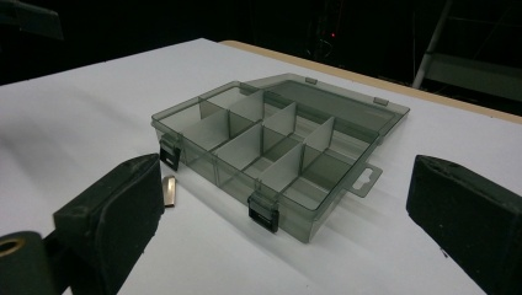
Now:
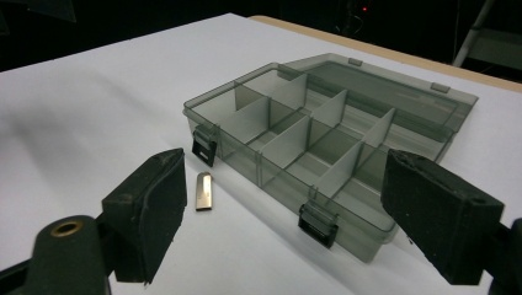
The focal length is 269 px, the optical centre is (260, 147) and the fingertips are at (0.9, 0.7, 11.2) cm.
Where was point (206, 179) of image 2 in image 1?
[170, 181]
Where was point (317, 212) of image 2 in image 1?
[261, 200]
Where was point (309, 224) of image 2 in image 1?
[258, 213]
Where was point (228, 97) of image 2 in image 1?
[193, 111]
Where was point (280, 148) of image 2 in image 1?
[234, 151]
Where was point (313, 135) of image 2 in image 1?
[266, 141]
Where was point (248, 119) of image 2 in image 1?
[209, 129]
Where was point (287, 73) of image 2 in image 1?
[248, 90]
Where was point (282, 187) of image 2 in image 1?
[239, 186]
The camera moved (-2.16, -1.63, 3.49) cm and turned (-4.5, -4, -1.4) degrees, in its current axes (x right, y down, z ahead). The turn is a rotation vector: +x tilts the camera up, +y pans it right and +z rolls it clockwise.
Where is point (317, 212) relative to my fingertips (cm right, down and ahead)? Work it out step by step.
Match in image 1: (261, 200)
Lens distortion: small
Without the rotation = (261, 200) rotated by (4.5, 4, 1.4) degrees = (279, 179)
Shift in x = 279 - 317 = -38 px
Pixels from centre = 279 - 260 = 19 px
Depth = (focal length · move right - pixels from centre · move ahead) / shift = (269 · (-2.16) - 19 · 3.49) / (-38) = (-581.04 - 66.31) / (-38) = -647.35 / (-38) = 17.0 cm
Right of the camera = (x - centre x) · depth / focal length = (317 - 260) · 17.0 / 269 = 3.6 cm
Down from the camera = (y - centre y) · depth / focal length = (212 - 147) · 17.0 / 269 = 4.1 cm
From the fingertips = (right, down, depth) - fingertips = (3.6, 4.1, 17.0) - (0.9, 0.7, 11.2) = (2.7, 3.4, 5.8) cm
Would closing now pinch that exact spot? no
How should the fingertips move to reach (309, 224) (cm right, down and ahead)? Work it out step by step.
Match in image 1: (258, 213)
Lens distortion: small
Without the rotation = (258, 213) rotated by (4.5, 4, 1.4) degrees = (275, 191)
Shift in x = 275 - 309 = -34 px
Pixels from centre = 275 - 260 = 15 px
Depth = (focal length · move right - pixels from centre · move ahead) / shift = (269 · (-2.16) - 15 · 3.49) / (-34) = (-581.04 - 52.35) / (-34) = -633.39 / (-34) = 18.6 cm
Right of the camera = (x - centre x) · depth / focal length = (309 - 260) · 18.6 / 269 = 3.4 cm
Down from the camera = (y - centre y) · depth / focal length = (224 - 147) · 18.6 / 269 = 5.3 cm
From the fingertips = (right, down, depth) - fingertips = (3.4, 5.3, 18.6) - (0.9, 0.7, 11.2) = (2.5, 4.6, 7.4) cm
Would closing now pinch that exact spot? no
